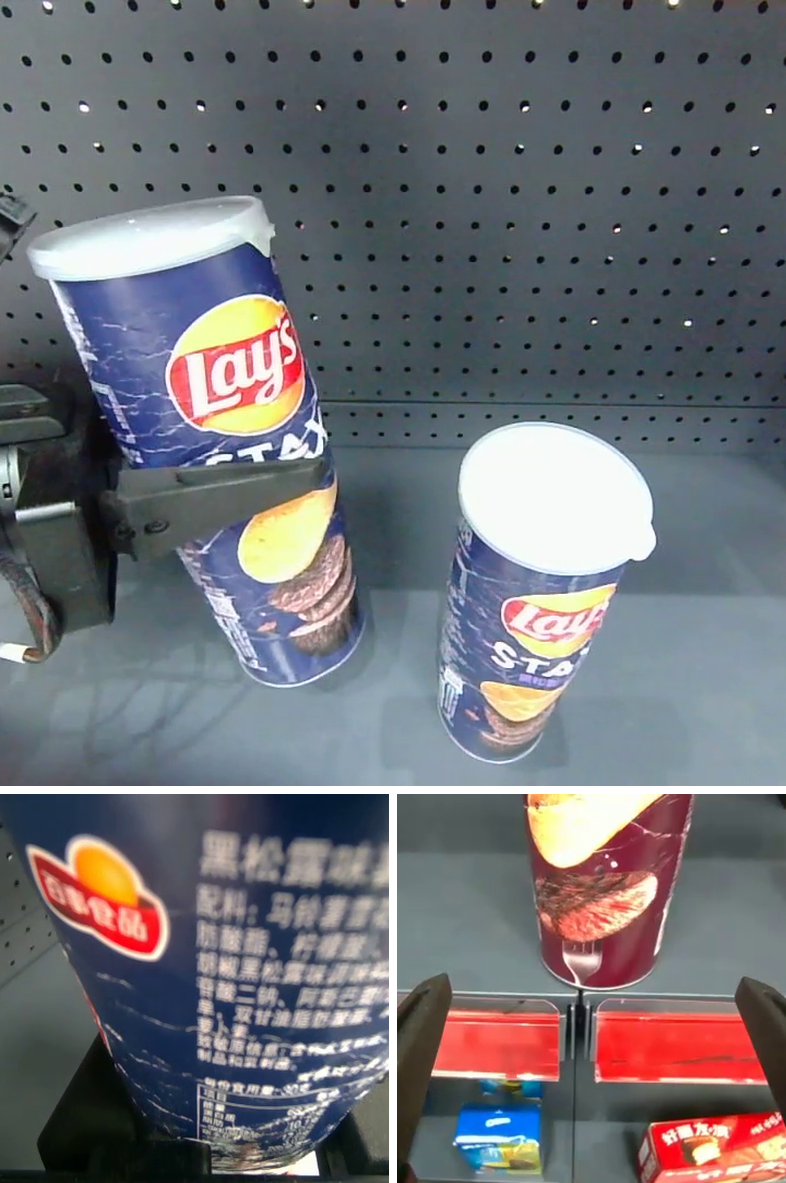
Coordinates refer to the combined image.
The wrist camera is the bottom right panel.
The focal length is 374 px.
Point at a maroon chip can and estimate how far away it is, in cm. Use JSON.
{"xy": [612, 884], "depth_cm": 14.8}
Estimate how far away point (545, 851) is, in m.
0.148
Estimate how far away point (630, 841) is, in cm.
13.4
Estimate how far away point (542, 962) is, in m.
0.206
